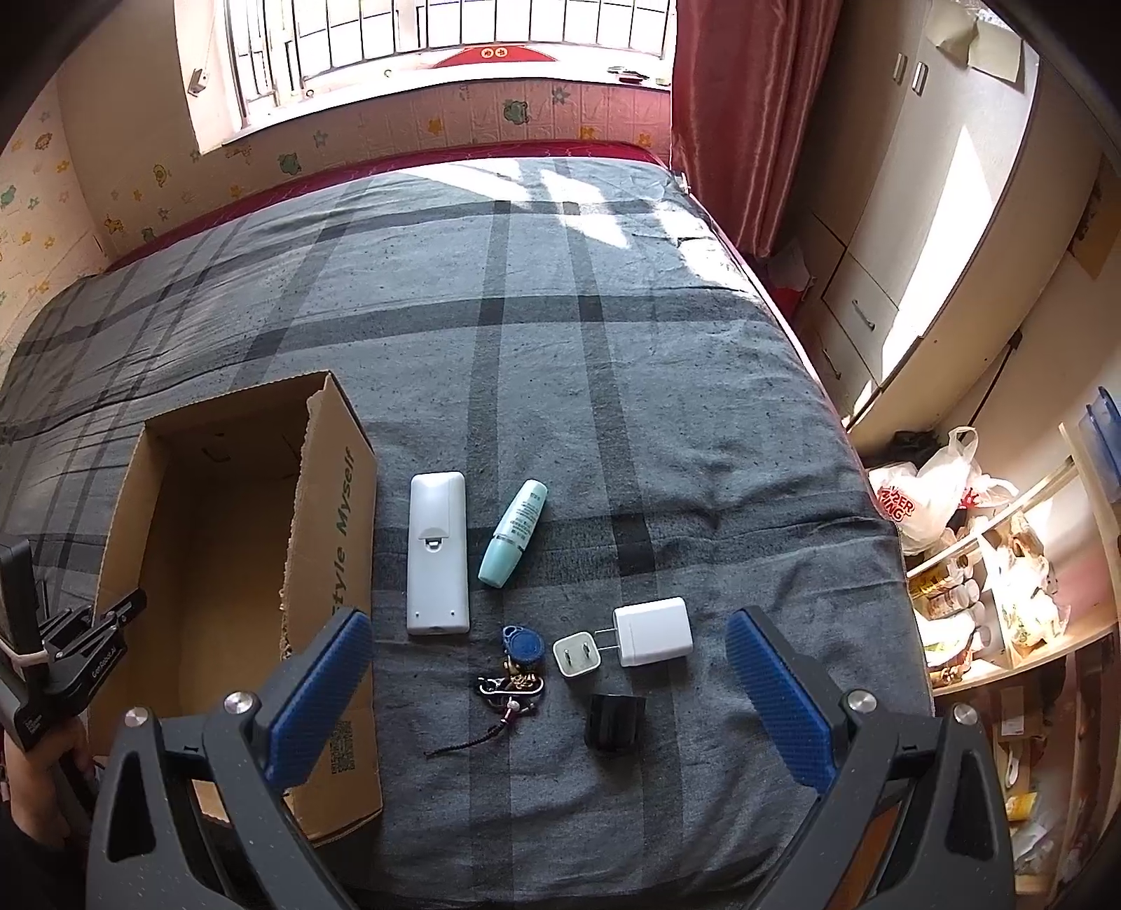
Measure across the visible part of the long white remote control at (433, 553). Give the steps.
Real size ~ 4.4 cm
Edge pixels: (408, 553), (466, 553)
Size in pixels = 466 - 408 = 58 px
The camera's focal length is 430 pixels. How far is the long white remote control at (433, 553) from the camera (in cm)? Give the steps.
Depth = focal length * real size / size in pixels = 430 * 4.4 / 58 = 32.6 cm
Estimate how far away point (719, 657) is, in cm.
27.5
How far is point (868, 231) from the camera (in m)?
0.735
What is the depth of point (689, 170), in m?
0.861
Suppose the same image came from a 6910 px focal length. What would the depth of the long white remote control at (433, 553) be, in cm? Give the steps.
Depth = focal length * real size / size in pixels = 6910 * 4.4 / 58 = 524.2 cm
